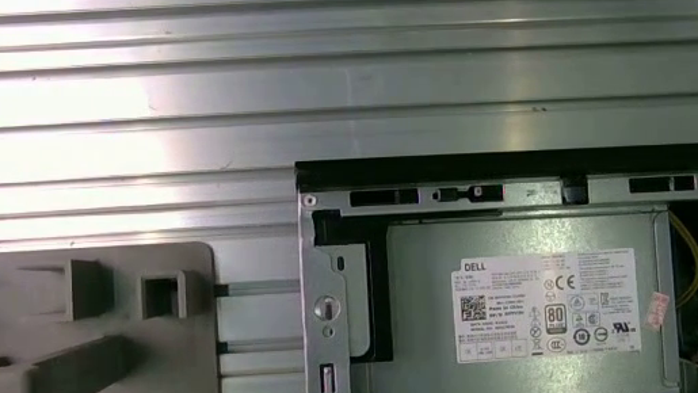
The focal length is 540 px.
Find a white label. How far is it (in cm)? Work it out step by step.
Position in the image: (567, 302)
Edge pixels: (454, 311), (636, 298)
Apparent size = √((636 − 454)² + (311 − 298)²) = 182 px
True size ≈ 7.6 cm
Depth = focal length × true size / apparent size = 540 × 7.6 / 182 = 22.5 cm
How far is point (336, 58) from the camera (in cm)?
38.3
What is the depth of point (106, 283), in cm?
36.8
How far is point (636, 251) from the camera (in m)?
0.22
